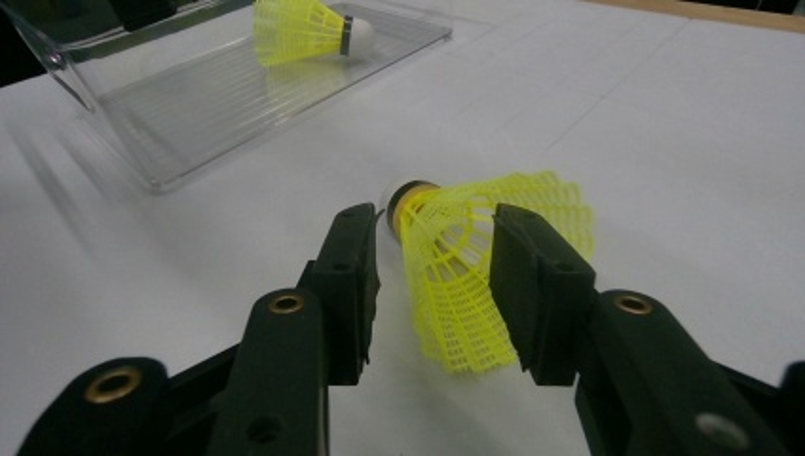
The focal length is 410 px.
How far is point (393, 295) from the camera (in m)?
0.158
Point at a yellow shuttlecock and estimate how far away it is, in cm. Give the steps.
Location: (302, 31)
Endpoints: (255, 33), (373, 33)
Span in the image = 373 - 255 = 118 px
True span: about 8.1 cm
Distance = focal length * true span / span in the image = 410 * 8.1 / 118 = 28.1 cm
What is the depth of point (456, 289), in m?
0.154
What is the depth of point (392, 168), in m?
0.215
